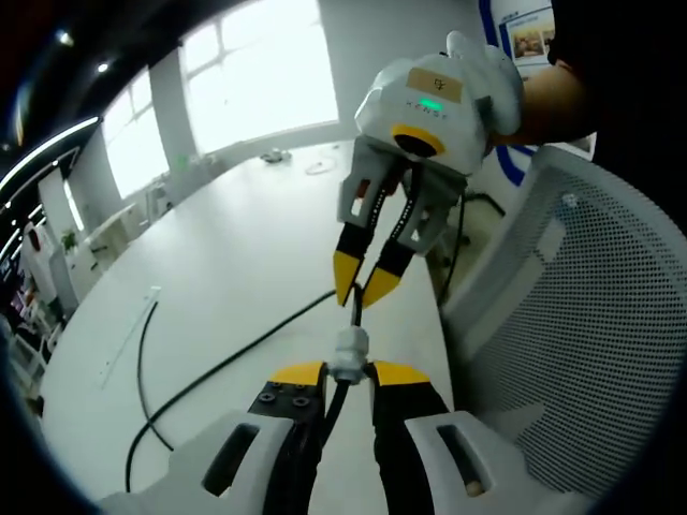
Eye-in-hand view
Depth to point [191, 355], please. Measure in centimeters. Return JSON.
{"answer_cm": 25.7}
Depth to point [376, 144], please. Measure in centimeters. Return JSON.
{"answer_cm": 14.0}
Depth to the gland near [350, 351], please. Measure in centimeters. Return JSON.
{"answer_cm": 11.4}
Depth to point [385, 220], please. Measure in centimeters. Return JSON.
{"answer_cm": 48.9}
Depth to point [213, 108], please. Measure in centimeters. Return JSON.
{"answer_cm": 174.4}
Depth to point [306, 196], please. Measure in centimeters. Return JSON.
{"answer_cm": 67.6}
